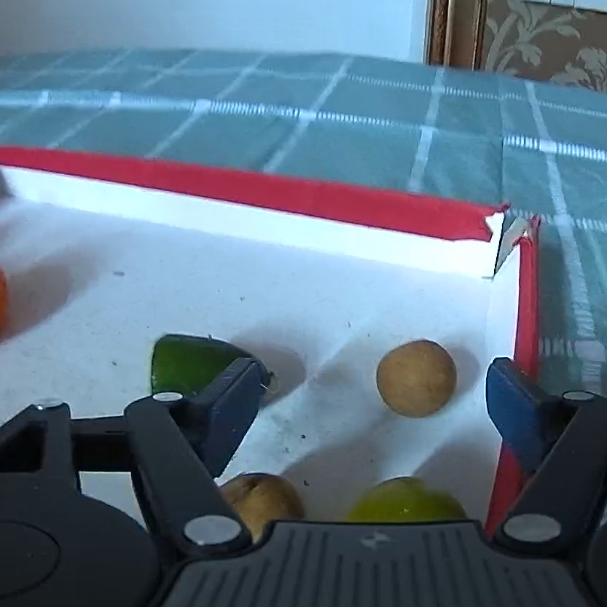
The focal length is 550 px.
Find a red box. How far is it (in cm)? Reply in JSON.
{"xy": [248, 184], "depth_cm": 24.7}
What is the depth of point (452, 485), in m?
0.156
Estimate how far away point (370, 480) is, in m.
0.157
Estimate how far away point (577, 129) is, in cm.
41.2
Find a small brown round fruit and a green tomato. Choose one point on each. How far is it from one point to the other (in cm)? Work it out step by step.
Small brown round fruit: pixel (417, 379), depth ≈ 17.0 cm
Green tomato: pixel (405, 505), depth ≈ 12.0 cm
Gap across the image ≈ 2.1 cm
Depth gap = 17.0 - 12.0 = 5.0 cm
Straight-line distance = √(gap across the image² + depth gap²) = √(2.1² + 5.0²) = 5.4 cm
